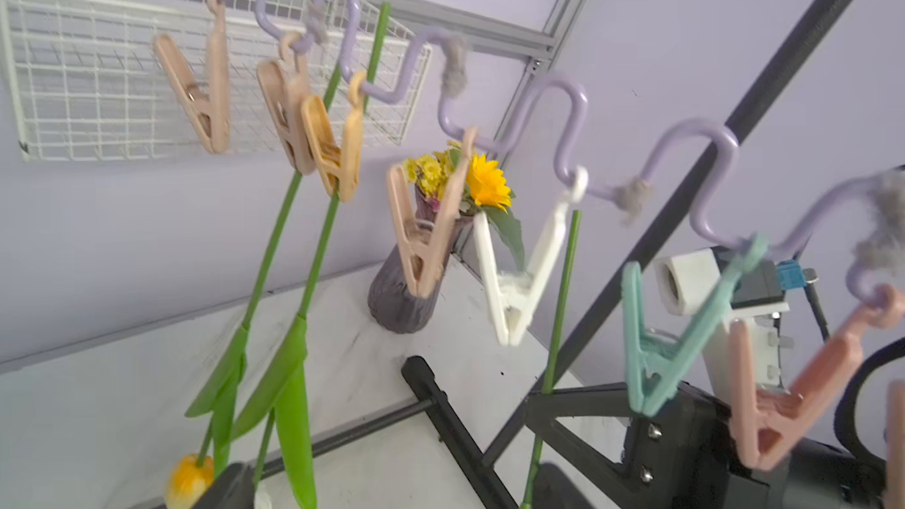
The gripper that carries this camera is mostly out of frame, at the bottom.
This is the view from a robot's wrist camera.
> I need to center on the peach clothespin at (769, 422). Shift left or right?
Right
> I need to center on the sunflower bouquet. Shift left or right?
Right
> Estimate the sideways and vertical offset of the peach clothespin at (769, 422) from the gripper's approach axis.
Right 14.1cm, down 4.5cm
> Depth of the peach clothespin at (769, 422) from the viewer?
16.6cm
